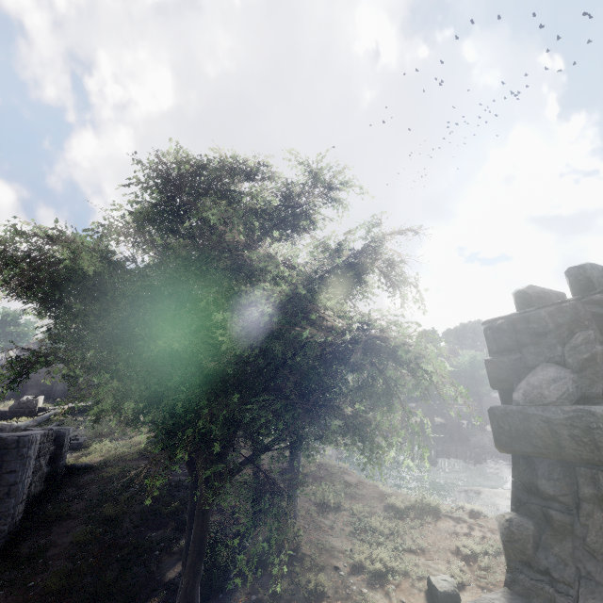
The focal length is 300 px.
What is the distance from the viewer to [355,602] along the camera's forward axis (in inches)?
275

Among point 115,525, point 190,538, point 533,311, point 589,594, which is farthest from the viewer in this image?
point 115,525

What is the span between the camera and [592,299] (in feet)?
8.50

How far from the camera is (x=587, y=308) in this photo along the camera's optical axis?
2613 millimetres

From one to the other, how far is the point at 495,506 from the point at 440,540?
1795 centimetres

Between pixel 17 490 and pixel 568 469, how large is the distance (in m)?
13.4

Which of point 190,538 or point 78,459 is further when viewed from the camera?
point 78,459

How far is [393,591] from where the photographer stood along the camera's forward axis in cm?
734

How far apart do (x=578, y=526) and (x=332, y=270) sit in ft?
16.1

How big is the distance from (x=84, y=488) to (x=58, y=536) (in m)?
3.42

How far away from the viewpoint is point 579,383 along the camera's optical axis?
2.41 metres

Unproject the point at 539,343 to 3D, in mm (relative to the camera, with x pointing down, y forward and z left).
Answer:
(404, 2904, -2292)

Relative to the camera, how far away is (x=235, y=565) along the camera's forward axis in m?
7.66

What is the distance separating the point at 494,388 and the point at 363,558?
7.74m

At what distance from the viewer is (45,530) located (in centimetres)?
956

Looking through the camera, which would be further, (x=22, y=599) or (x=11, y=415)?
(x=11, y=415)

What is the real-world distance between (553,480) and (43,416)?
102 feet

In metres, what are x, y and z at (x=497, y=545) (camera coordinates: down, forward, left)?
(7.24, 8.96, -5.81)

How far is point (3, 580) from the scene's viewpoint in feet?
24.6

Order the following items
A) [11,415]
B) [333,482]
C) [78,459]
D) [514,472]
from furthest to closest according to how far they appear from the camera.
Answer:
[11,415] > [78,459] > [333,482] > [514,472]

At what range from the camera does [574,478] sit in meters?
2.17

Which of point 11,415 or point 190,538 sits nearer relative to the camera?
point 190,538

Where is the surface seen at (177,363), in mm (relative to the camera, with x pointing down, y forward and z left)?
(856, 4184, 1719)
